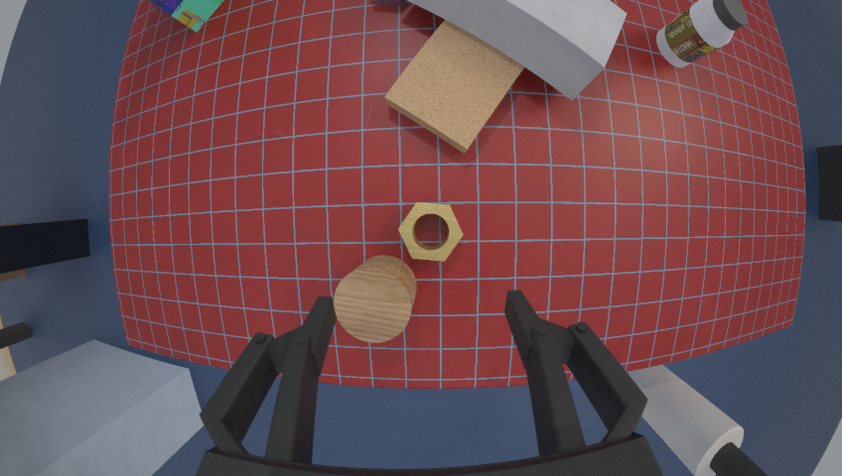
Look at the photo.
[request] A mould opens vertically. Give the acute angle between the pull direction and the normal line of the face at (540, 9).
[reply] about 17 deg
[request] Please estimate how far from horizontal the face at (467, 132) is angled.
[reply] about 0 deg
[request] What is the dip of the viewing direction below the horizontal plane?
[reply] about 84 deg
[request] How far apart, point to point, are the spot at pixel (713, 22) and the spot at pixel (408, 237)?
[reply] about 12 inches
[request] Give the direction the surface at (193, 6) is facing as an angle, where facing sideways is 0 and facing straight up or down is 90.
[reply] about 0 deg
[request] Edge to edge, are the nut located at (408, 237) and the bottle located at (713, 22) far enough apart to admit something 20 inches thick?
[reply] no
